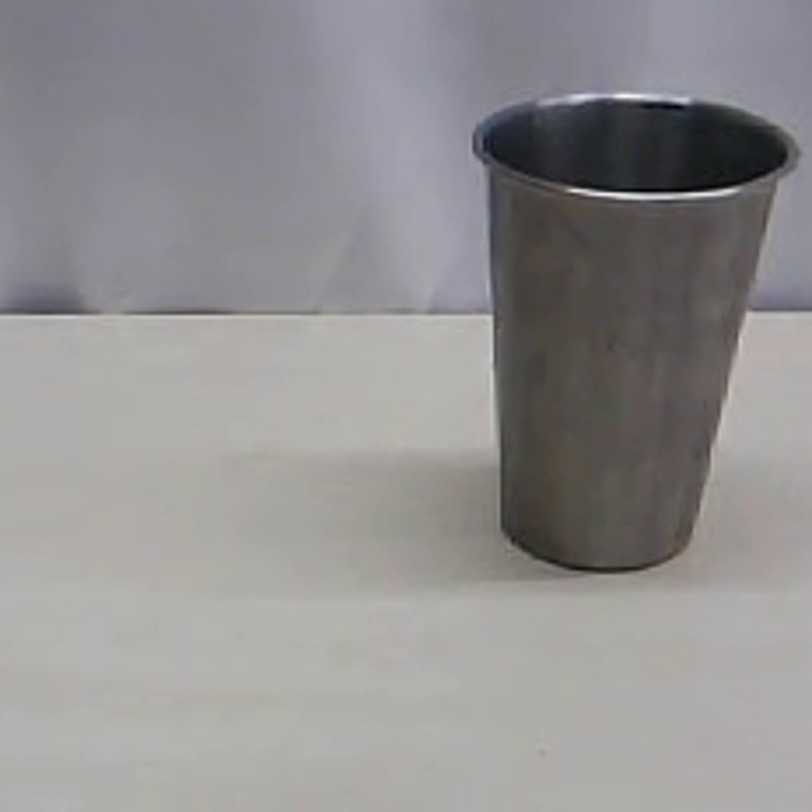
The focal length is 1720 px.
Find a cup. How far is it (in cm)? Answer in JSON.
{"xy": [628, 197], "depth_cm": 44.1}
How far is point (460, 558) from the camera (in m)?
0.525
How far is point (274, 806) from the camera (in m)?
0.423
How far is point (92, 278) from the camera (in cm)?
67.8
